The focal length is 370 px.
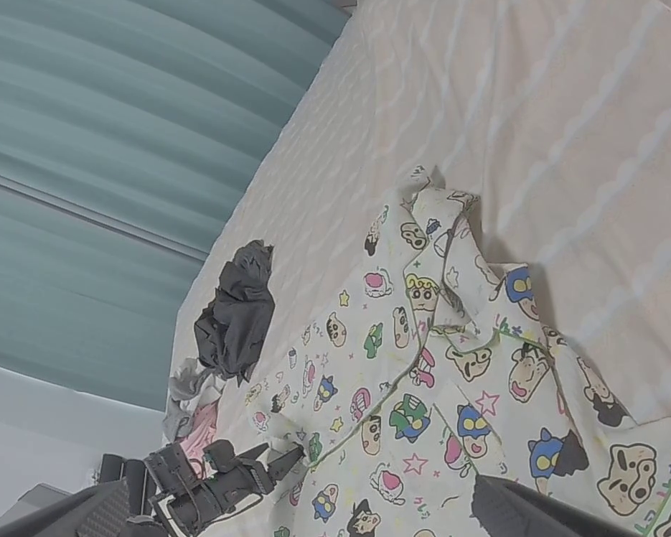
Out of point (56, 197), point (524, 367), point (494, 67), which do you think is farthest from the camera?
point (56, 197)

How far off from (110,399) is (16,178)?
186.8 centimetres

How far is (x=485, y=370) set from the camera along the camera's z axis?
316mm

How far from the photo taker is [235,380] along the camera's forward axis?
0.883m

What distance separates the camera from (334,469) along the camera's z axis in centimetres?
44.6

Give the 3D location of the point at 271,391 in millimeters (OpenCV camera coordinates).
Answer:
(-119, 233, 672)

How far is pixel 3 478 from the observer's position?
1.649 meters

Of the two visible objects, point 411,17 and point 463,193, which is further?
point 411,17

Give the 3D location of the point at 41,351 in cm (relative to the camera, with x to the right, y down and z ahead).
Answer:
(-205.1, 54.9, 207.3)

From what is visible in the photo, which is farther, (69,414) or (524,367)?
(69,414)

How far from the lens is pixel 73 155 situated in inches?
57.46

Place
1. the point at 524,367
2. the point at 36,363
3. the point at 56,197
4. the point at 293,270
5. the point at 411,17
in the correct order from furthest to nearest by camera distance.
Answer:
the point at 36,363 > the point at 56,197 > the point at 293,270 > the point at 411,17 > the point at 524,367

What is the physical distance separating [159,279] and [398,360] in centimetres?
189.6

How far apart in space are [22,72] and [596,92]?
1.930 metres

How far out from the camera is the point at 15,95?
47.90 inches

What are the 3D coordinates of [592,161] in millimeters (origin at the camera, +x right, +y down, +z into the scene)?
(243, -103, 313)

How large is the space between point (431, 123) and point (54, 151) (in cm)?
172.5

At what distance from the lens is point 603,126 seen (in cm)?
30.7

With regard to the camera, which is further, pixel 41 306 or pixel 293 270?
pixel 41 306

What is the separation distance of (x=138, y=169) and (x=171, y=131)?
253 mm

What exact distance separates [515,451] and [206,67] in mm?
1666

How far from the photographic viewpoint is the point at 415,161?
0.556 meters

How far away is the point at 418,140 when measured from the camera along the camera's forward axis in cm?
56.7
